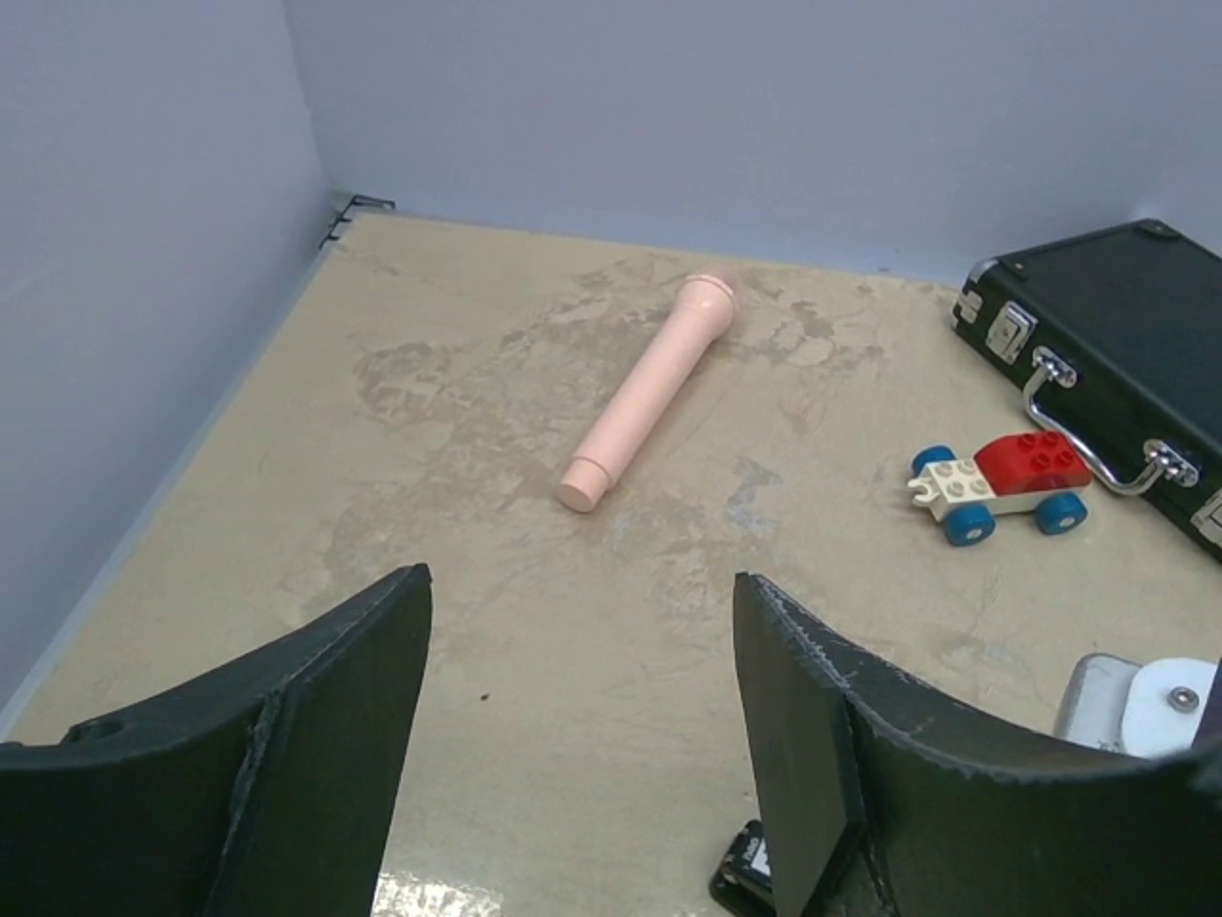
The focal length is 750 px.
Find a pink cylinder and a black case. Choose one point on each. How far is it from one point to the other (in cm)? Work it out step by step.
Pink cylinder: at (707, 306), depth ≈ 53.0 cm
Black case: at (1110, 314), depth ≈ 51.7 cm
Gap in the image plane ≈ 28.2 cm
Depth gap = 53.0 − 51.7 = 1.3 cm
Total distance = √(gap in the image plane² + depth gap²) = √(28.2² + 1.3²) = 28.2 cm
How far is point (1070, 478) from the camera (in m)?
0.44
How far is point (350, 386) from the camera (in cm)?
50.9
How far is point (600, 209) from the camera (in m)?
0.66
